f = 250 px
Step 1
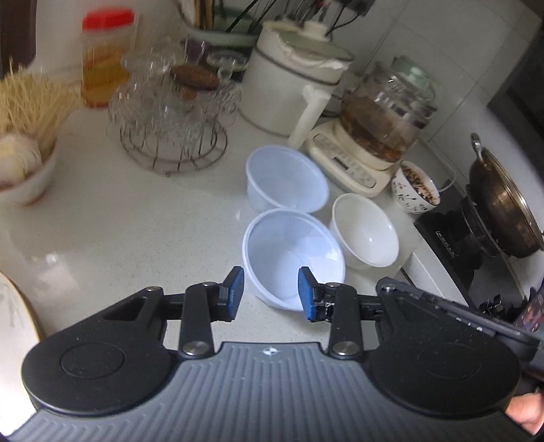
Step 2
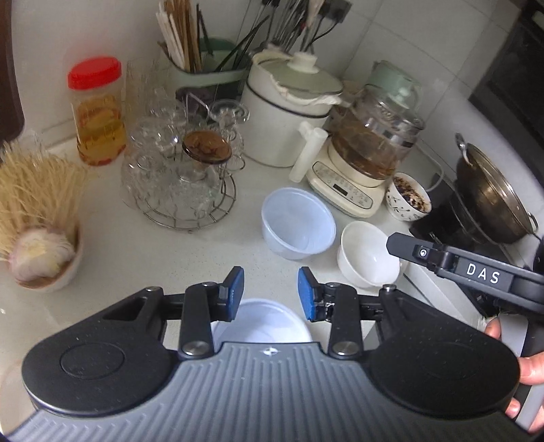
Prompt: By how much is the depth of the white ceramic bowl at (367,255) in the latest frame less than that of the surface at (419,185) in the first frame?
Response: 8.6 cm

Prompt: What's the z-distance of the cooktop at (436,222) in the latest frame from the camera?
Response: roughly 58.5 cm

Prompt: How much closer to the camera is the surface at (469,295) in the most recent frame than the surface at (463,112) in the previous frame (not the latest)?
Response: 21.1 cm

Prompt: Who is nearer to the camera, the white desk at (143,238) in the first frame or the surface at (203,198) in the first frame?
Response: the white desk at (143,238) in the first frame

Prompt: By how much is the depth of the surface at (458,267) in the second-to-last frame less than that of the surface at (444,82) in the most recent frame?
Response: 24.8 cm

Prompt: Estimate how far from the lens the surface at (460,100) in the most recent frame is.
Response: roughly 68.8 cm

